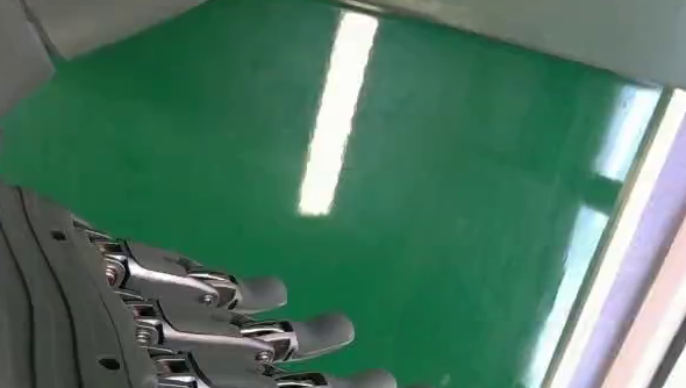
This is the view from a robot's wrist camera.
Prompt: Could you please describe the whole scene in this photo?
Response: A grey robotic hand with jointed metal fingers reaches in from the lower left over a smooth, glossy green surface. Bright light reflects off the green surface in streaks. Pale grey panels border the top, and light-coloured strips run along the right side.

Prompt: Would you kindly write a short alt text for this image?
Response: A robotic hand is held over a shiny green surface with bright reflections.

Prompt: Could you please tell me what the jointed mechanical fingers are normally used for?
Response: Gripping and handling objects.

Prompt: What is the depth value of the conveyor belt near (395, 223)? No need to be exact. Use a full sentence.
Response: The conveyor belt near (395, 223) has a depth from the camera of 443 millimeters.

